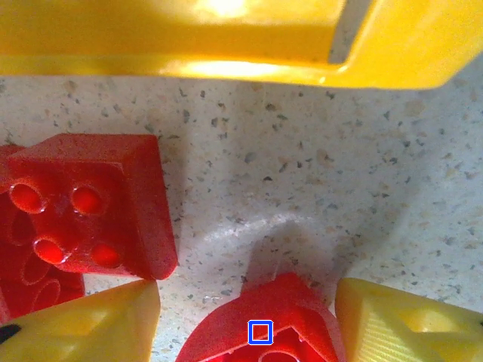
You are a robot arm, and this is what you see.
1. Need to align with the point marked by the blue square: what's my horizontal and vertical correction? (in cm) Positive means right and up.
[+0.4, -0.1]
